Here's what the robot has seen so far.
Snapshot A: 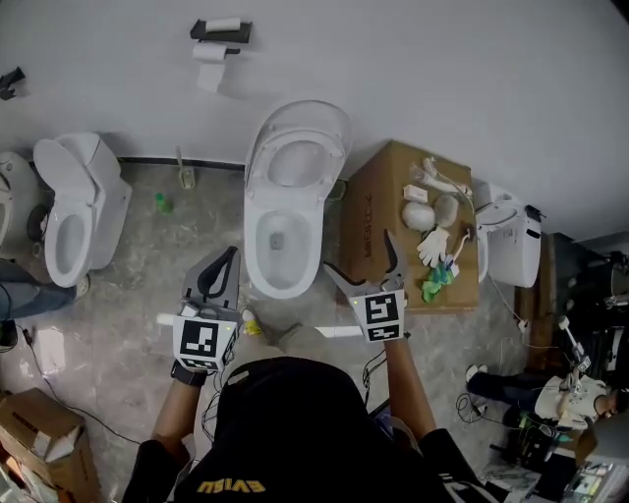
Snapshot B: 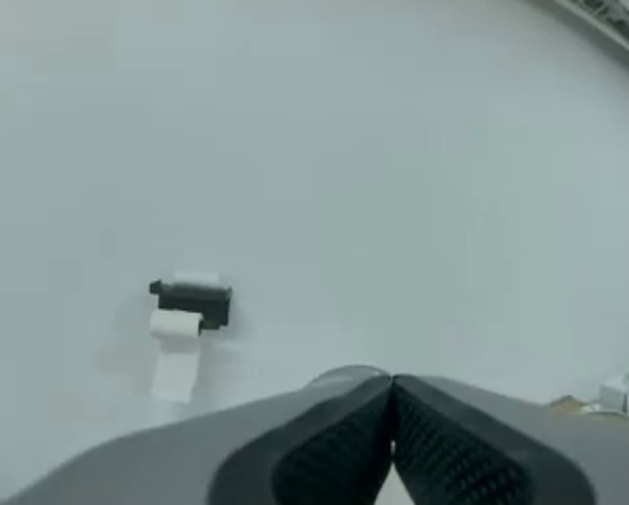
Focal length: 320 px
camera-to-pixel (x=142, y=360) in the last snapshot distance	73 centimetres
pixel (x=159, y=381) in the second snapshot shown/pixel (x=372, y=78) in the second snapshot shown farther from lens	Pixel (x=372, y=78) in the second snapshot shown
